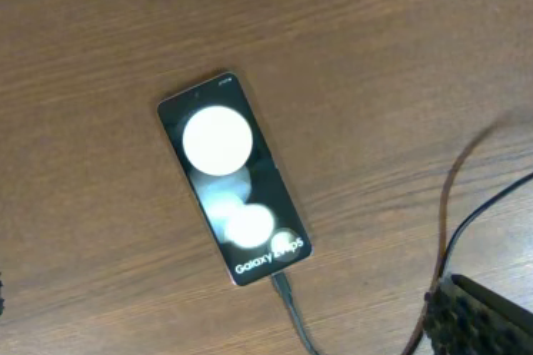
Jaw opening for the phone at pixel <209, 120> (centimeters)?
6.9

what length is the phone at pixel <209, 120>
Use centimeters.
16.5

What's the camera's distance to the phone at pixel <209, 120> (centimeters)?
37.8

